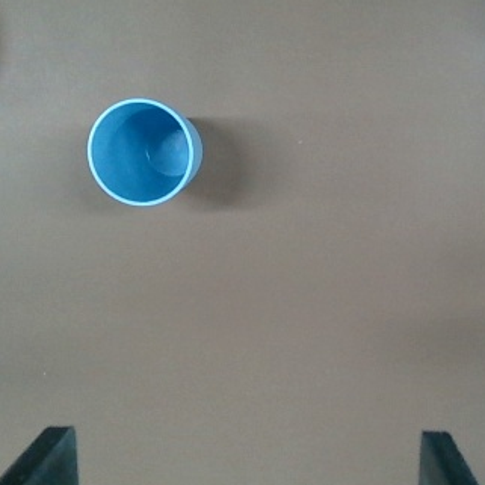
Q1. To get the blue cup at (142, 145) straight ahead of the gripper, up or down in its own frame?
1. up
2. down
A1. 1

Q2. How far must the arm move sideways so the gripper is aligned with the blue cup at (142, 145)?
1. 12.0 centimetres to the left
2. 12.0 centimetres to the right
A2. 1

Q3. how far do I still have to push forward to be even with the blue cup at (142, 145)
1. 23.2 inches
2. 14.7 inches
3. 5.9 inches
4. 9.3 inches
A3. 2

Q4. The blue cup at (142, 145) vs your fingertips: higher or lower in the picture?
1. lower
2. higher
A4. 2

